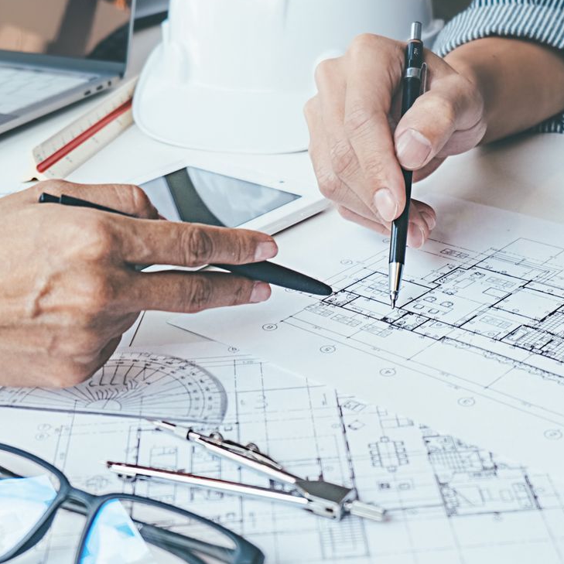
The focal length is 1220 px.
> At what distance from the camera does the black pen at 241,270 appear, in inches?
21.9 in
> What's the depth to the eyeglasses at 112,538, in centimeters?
44.8 cm
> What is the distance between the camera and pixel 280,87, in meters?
0.783 m
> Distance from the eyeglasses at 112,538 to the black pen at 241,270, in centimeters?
15.7 cm
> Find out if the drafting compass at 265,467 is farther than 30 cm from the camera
Yes
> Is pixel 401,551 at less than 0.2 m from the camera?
No
